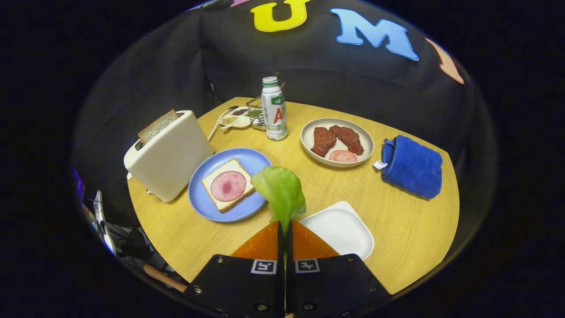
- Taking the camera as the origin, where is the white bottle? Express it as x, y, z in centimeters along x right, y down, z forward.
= (-3.3, -16.3, 33.7)
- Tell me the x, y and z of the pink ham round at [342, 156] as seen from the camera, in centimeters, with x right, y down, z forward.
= (14.0, -1.4, 33.9)
